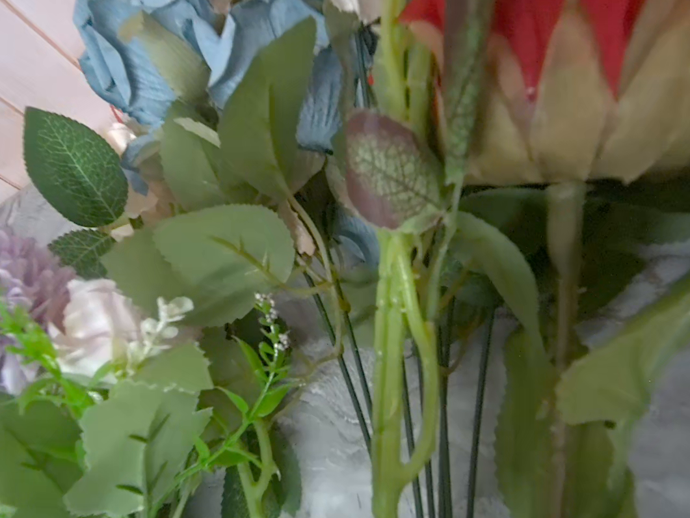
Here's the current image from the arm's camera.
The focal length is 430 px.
Dragging a cursor across the photo from the right edge to the left edge, which would it pass first, the green leaf at 71,159 or the thin green stem at 483,365?

the thin green stem

Suppose the frame were flipped horizontally; would the green leaf at 71,159 then be rightward of the thin green stem at 483,365?

yes

